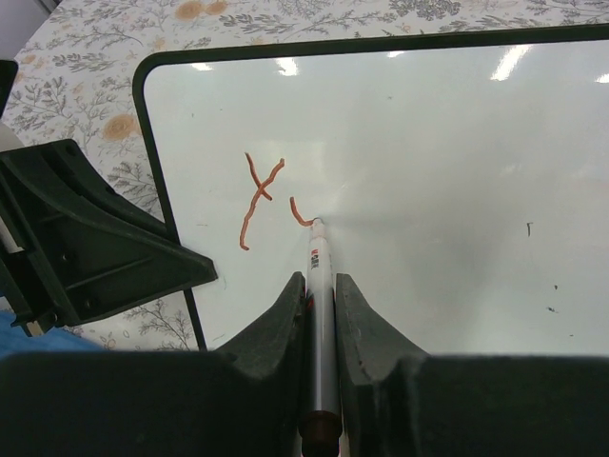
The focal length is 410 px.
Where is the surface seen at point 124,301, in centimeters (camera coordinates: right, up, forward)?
(-10.4, -4.2, 24.2)

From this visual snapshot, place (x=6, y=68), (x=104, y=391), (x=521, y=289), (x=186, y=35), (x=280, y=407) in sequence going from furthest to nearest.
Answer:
(x=186, y=35) > (x=6, y=68) > (x=521, y=289) > (x=280, y=407) > (x=104, y=391)

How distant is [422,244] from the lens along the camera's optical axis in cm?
20.7

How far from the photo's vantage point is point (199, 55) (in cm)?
19.2

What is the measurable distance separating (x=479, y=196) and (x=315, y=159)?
0.08m

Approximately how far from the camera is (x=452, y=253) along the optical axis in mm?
205

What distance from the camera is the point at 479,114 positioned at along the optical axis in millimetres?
171

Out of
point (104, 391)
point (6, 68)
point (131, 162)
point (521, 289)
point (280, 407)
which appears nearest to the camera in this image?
point (104, 391)

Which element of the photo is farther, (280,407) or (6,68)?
(6,68)

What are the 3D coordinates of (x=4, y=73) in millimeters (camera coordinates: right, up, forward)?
(-157, 81, 222)

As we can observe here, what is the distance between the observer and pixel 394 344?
0.273ft

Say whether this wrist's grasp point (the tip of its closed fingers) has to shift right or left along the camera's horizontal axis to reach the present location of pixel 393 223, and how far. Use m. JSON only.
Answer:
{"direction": "right", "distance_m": 0.038}

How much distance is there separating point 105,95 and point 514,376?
22.59 inches

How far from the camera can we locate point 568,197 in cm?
17.3

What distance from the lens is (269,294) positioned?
0.800ft

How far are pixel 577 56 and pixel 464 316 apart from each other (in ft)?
0.44

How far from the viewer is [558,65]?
0.502ft

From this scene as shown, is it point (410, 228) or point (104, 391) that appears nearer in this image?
point (104, 391)

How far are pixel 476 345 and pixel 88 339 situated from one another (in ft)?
1.02

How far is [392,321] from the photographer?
9.30 inches

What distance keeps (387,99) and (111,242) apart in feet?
0.54

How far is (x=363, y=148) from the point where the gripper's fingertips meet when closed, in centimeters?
7.5

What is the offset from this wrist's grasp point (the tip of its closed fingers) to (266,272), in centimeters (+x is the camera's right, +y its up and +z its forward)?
(-2.8, -0.5, 8.8)

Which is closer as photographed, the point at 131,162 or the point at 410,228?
the point at 410,228

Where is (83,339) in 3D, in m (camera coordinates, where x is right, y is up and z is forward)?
(-0.188, -0.095, 0.358)

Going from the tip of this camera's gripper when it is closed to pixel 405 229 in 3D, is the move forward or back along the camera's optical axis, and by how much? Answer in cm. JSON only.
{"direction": "forward", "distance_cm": 5.7}
